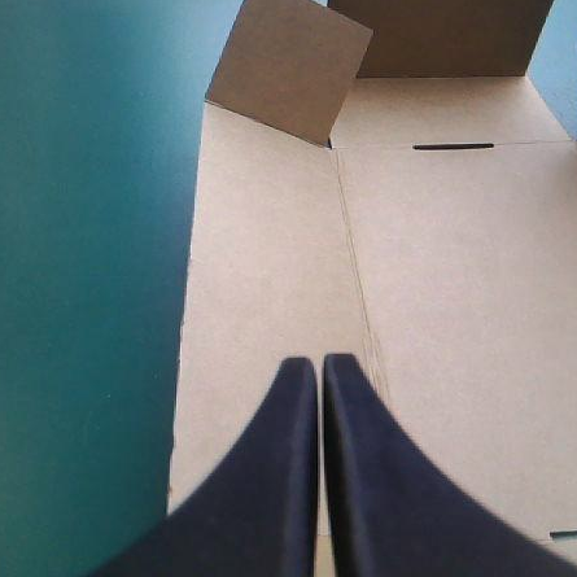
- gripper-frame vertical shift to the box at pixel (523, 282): down by 8.7 centimetres
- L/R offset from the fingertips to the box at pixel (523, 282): right by 12.3 centimetres
